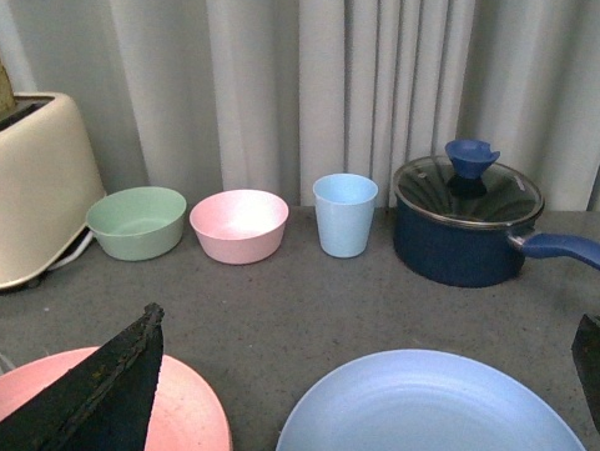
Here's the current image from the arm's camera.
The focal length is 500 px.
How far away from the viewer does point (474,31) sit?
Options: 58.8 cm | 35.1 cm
58.8 cm
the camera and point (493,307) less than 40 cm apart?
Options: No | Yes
No
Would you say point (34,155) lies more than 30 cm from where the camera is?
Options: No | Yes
Yes
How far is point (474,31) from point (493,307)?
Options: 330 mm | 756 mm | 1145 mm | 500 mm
330 mm
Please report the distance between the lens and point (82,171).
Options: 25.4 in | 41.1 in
25.4 in
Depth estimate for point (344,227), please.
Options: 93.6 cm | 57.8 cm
57.8 cm
